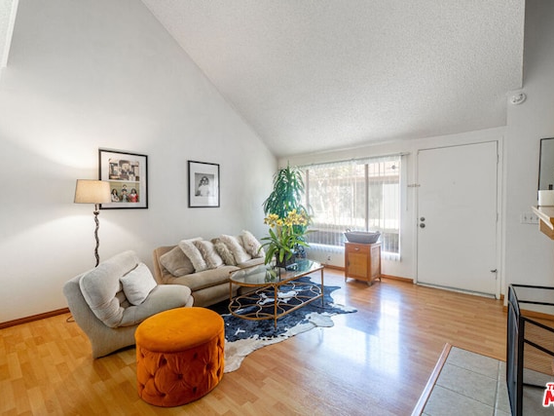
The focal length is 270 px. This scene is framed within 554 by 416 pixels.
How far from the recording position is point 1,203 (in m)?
2.82

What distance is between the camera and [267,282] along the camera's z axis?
2826 millimetres

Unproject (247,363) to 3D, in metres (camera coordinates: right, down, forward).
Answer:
(-0.24, 1.27, 2.17)

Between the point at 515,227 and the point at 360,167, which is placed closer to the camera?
the point at 515,227

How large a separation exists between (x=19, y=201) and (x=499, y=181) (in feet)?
18.9

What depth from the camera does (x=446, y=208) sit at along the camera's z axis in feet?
12.8

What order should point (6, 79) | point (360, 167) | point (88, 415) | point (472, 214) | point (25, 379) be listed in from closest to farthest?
1. point (88, 415)
2. point (25, 379)
3. point (6, 79)
4. point (472, 214)
5. point (360, 167)

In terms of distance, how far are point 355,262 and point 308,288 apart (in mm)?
955

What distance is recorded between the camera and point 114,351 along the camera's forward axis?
2.35m

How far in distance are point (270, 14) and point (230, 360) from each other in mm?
3709

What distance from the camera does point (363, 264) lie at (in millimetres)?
4206

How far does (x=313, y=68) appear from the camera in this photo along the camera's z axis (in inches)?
142

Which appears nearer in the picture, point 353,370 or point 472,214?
point 353,370

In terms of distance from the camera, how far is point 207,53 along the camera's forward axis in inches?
159

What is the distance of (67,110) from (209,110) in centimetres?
199

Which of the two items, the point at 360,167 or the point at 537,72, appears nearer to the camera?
the point at 537,72

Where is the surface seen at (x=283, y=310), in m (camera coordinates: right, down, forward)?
(0.08, 1.21, 3.16)

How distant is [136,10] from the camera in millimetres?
3705

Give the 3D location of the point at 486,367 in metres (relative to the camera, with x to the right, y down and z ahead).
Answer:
(1.64, 1.25, 2.08)

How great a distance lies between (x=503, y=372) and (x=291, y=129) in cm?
423

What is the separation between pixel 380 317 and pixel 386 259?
5.60 feet

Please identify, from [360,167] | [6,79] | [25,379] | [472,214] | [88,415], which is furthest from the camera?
[360,167]

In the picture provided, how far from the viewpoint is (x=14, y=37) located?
283 centimetres
